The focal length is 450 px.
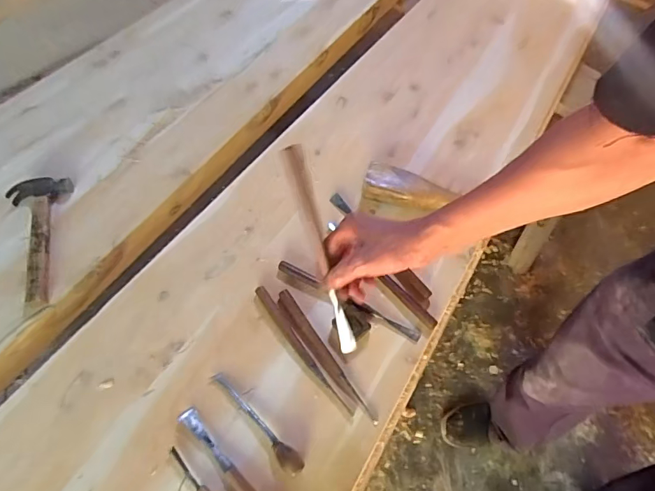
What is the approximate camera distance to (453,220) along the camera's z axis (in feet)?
1.533

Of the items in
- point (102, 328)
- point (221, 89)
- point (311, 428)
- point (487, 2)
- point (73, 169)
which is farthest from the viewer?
point (487, 2)

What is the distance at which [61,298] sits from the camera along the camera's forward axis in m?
0.779

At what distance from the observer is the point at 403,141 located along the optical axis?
923 millimetres

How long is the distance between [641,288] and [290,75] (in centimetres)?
82.1

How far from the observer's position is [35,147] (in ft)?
3.075

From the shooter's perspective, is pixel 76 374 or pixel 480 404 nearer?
pixel 76 374

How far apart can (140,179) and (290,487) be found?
0.624m

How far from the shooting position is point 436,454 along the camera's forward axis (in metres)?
1.167

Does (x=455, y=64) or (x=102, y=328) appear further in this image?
(x=455, y=64)

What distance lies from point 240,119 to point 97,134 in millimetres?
293

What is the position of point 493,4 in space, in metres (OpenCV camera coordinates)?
(0.425, -0.617, 1.161)

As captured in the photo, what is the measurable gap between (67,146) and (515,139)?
3.043 ft

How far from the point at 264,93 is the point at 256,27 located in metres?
0.215

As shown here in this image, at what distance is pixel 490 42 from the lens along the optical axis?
1.119 meters

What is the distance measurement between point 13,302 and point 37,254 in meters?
0.091

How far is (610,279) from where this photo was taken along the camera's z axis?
603mm

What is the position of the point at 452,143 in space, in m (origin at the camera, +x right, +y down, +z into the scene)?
(0.255, -0.207, 0.919)

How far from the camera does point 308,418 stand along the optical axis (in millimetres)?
659

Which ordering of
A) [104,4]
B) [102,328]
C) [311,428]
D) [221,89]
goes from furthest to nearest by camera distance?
[104,4], [221,89], [102,328], [311,428]

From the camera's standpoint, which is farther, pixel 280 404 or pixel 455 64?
pixel 455 64

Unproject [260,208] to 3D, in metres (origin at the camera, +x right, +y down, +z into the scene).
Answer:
(-0.125, -0.069, 0.845)

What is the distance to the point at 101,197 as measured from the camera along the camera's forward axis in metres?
0.870
